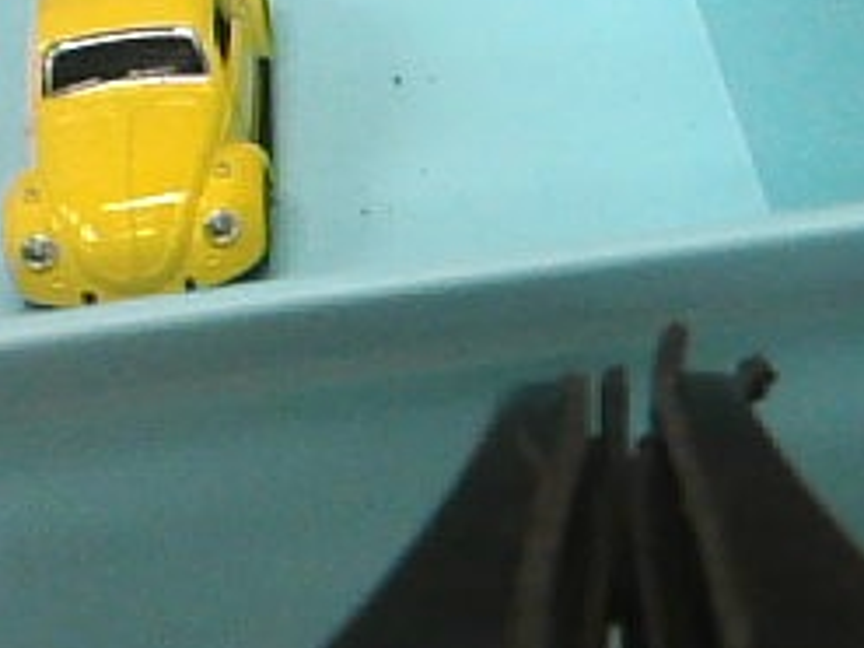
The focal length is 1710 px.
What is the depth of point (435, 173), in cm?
34.2
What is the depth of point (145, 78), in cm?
31.4
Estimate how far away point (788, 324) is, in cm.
18.6
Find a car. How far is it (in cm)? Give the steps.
Location: (141, 201)
Edge pixels: (29, 115), (271, 115)
Span in pixels = 271 − 29 = 242 px
True span ≈ 4.5 cm
Distance = focal length × true span ÷ span in pixels = 1710 × 4.5 ÷ 242 = 31.8 cm
